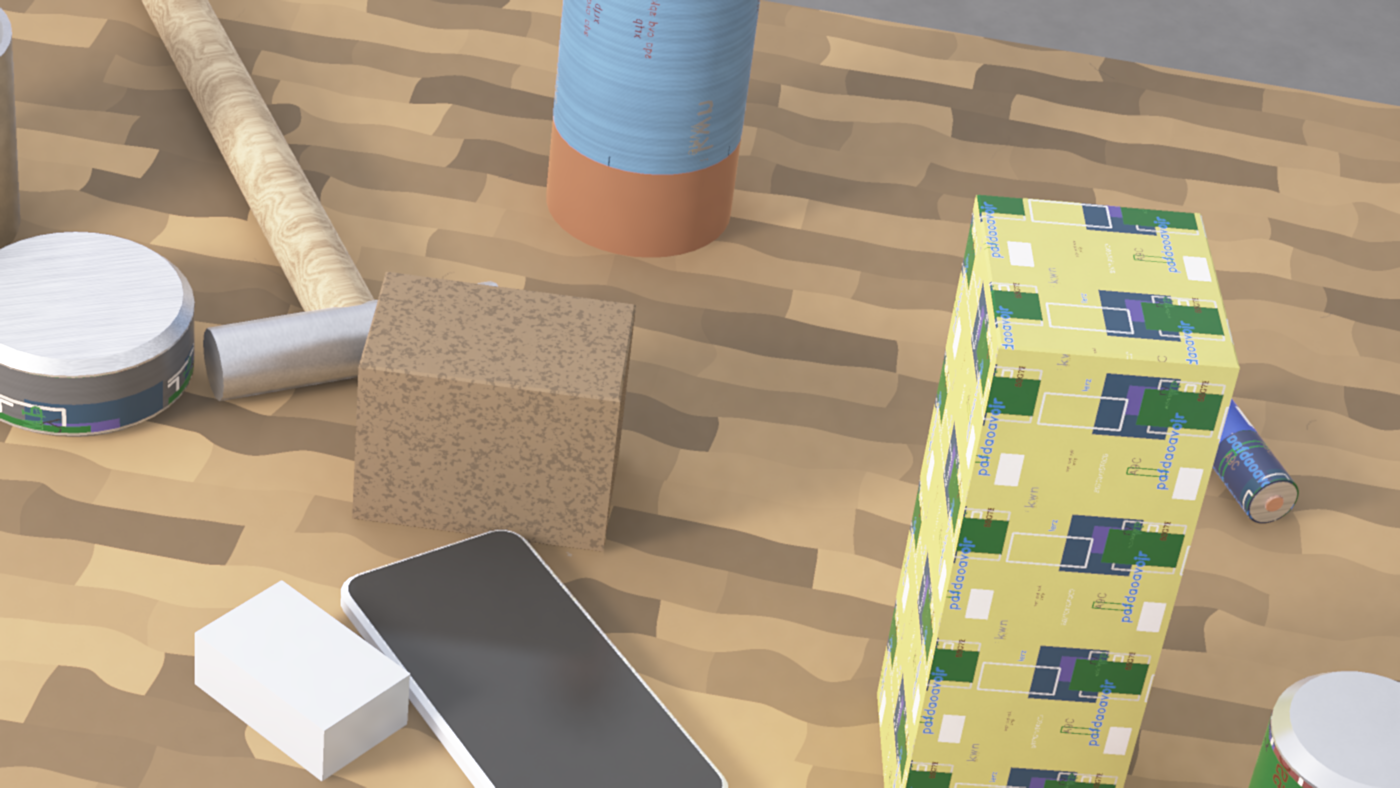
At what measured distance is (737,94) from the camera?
3.717 feet

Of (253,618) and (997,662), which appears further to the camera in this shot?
(253,618)

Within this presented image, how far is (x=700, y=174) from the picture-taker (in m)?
1.142

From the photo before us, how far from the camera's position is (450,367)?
3.207ft

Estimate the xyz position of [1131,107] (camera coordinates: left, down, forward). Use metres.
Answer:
(-0.192, -0.127, 1.289)

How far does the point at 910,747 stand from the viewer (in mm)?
890

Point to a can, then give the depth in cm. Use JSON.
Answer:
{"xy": [91, 334], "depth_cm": 102.5}

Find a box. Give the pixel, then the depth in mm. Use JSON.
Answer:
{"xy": [1055, 496], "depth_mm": 823}

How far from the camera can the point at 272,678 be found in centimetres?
91.7

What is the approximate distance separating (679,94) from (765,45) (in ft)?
0.633

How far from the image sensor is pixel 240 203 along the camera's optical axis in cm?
115.8

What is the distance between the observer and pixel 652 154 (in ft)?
3.701

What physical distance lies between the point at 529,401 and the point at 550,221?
0.208 metres

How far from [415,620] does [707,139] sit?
0.260 metres

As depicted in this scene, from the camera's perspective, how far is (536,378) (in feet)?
3.208

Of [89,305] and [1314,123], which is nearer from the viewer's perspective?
[89,305]

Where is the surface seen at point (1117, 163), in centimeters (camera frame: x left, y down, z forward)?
(-18.0, -9.9, 125.1)

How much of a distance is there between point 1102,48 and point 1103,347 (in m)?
2.440

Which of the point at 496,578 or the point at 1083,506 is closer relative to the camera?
the point at 1083,506
